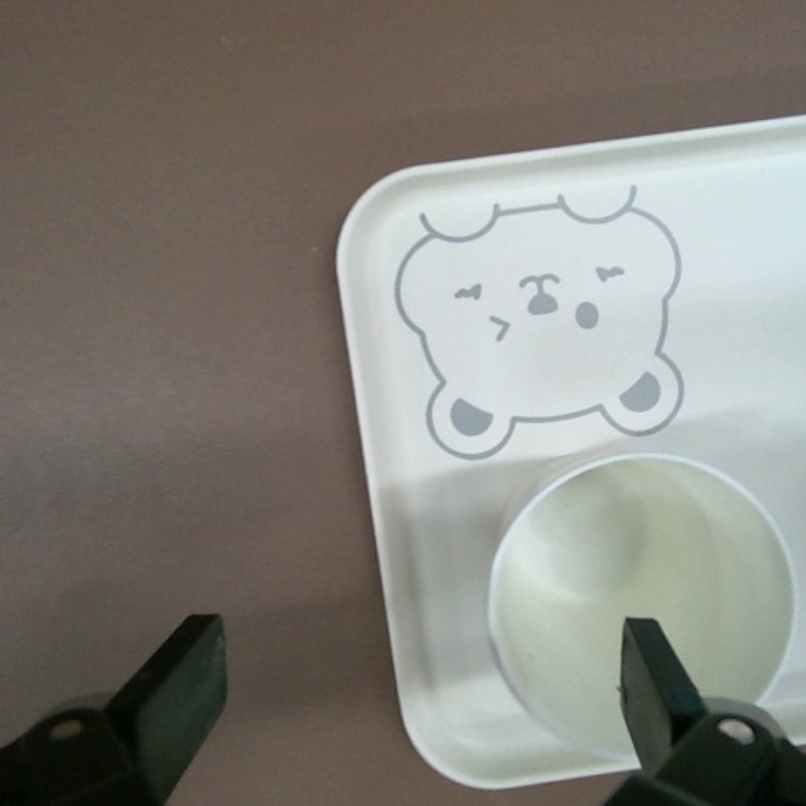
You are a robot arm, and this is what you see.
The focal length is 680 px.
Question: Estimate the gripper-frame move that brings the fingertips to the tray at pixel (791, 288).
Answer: right 12.9 cm, then up 9.5 cm, then forward 8.9 cm

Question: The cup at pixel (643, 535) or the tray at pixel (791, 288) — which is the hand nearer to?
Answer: the cup

